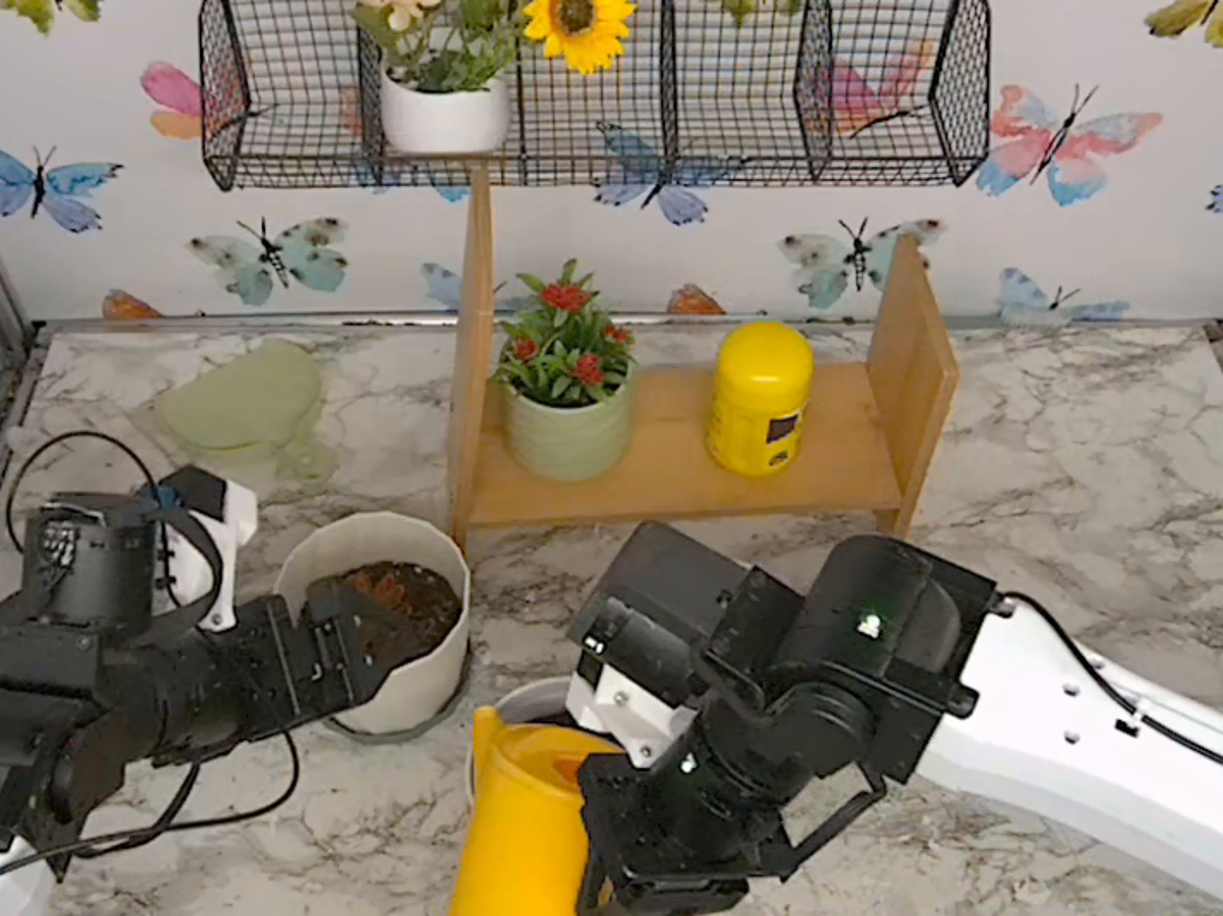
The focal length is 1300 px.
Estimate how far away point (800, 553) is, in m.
1.078
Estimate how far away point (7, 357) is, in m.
1.254
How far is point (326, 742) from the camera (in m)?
0.964
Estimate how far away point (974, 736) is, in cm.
46.0
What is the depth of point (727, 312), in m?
1.265
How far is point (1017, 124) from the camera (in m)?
1.108
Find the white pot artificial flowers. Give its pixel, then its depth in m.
(445, 24), 0.968 m
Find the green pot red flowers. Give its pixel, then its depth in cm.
(565, 365), 93.8 cm
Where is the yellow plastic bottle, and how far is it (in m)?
(763, 371), 0.959 m
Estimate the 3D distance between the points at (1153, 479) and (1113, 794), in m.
0.752
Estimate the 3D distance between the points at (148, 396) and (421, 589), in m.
0.386
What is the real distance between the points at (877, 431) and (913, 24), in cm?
31.3
